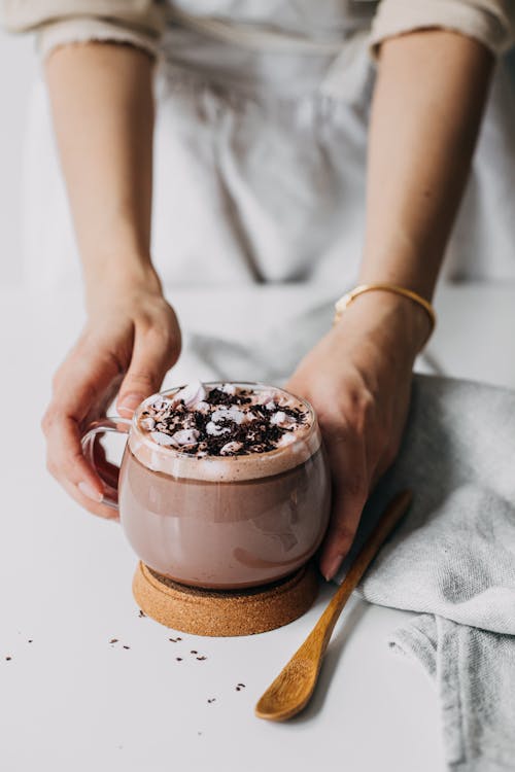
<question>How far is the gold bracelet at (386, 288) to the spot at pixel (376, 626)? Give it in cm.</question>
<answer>26.0 cm or so.</answer>
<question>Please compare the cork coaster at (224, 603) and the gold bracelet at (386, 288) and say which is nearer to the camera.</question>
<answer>The cork coaster is closest.</answer>
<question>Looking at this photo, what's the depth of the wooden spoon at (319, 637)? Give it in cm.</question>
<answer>The depth is 68.2 cm.</answer>
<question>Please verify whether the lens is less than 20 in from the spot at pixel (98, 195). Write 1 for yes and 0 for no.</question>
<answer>0</answer>
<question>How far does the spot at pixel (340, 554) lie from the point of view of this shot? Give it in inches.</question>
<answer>It's 28.9 in away.</answer>
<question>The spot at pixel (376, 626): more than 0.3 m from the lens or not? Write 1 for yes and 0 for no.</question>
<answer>1</answer>
